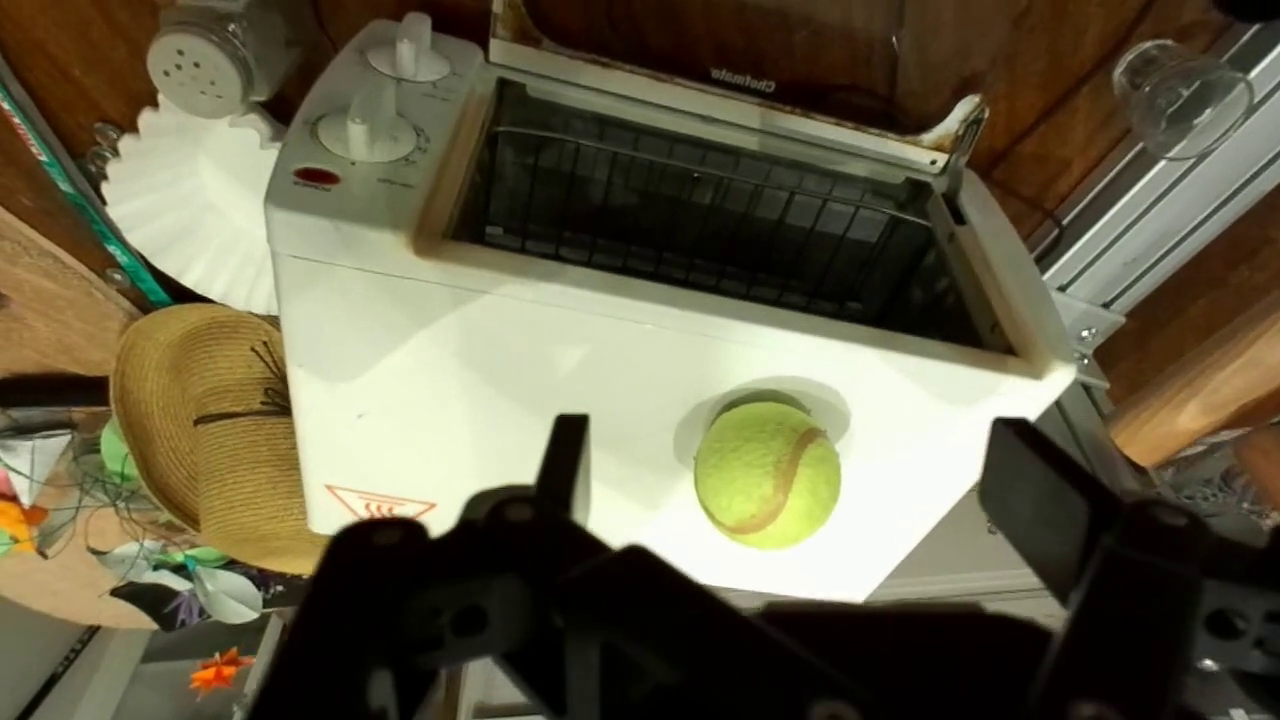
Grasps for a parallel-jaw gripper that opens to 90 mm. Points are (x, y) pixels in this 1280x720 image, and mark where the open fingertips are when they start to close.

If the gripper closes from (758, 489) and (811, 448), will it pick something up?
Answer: No

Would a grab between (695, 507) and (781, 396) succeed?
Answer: Yes

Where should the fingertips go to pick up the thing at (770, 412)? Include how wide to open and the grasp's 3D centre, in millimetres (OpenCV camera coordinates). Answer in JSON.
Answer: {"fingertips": [[677, 498], [865, 424]], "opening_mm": 90, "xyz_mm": [54, 44, 320]}

